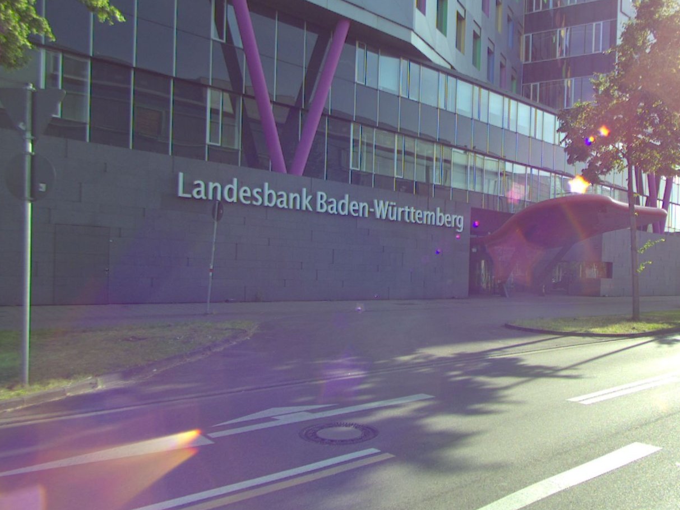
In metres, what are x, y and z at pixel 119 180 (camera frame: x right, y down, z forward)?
(-7.00, -2.28, 18.70)

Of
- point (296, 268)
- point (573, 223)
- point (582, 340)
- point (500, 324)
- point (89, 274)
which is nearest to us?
point (582, 340)

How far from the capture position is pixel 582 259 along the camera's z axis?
37.6 m

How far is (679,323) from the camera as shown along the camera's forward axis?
54.2 ft

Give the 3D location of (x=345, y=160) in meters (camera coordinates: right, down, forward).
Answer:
(0.30, -4.14, 25.61)

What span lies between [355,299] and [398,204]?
193 inches

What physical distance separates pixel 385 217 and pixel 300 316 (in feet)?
31.9

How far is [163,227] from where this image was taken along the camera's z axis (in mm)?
19495

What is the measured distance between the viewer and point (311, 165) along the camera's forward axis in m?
24.6

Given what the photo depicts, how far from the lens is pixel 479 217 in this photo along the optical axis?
104 ft

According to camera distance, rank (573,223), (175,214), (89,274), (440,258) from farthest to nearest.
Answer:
(573,223), (440,258), (175,214), (89,274)

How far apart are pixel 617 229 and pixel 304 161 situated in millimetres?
26273

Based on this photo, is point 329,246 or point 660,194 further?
point 660,194

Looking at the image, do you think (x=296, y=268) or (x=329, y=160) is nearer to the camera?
(x=296, y=268)

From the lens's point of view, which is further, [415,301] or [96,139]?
[415,301]

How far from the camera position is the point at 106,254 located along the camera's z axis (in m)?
18.5

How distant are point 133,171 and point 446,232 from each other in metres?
15.0

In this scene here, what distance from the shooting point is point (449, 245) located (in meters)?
27.9

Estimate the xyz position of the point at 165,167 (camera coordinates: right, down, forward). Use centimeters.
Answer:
(-585, -283, 1953)

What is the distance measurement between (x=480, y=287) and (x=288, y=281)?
15752 mm

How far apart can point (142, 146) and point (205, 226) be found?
3.51 metres

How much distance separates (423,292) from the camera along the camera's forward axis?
26.8m

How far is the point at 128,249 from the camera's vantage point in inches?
740
